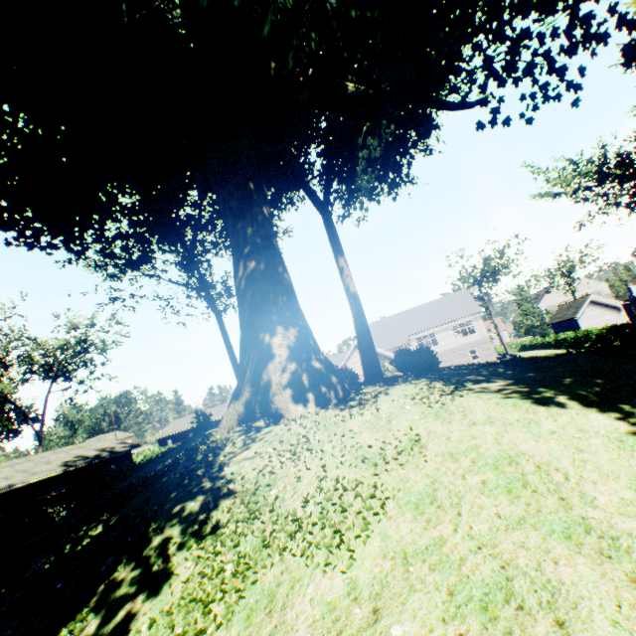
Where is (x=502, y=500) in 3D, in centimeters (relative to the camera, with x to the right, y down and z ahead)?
(237, 234, 408)

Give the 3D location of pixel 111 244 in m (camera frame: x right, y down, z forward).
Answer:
(-13.57, -4.81, 20.92)

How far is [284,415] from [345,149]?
11.2 metres

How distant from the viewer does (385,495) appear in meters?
4.73

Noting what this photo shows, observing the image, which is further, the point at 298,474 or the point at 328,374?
the point at 328,374

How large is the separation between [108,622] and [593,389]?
30.5ft

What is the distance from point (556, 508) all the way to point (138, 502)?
380 inches

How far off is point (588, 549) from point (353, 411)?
535 cm

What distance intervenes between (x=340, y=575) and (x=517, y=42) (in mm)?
15138

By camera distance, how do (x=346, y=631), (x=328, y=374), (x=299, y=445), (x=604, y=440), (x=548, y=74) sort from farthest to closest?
(x=548, y=74) → (x=328, y=374) → (x=299, y=445) → (x=604, y=440) → (x=346, y=631)

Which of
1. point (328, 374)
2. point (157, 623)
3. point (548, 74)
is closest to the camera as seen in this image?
point (157, 623)

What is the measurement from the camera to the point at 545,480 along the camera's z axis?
13.9 feet

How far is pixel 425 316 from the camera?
47.6m

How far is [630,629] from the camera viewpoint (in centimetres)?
231

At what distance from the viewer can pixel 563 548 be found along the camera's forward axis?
3.15m

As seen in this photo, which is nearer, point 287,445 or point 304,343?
point 287,445

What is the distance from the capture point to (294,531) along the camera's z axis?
4496 mm

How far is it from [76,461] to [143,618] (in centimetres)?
3415

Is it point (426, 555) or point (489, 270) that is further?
point (489, 270)

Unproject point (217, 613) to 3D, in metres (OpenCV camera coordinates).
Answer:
(-1.18, 3.45, 3.71)

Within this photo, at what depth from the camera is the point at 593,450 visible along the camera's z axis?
4.66 m

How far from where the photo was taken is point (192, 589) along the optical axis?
430cm

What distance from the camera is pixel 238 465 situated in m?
7.40
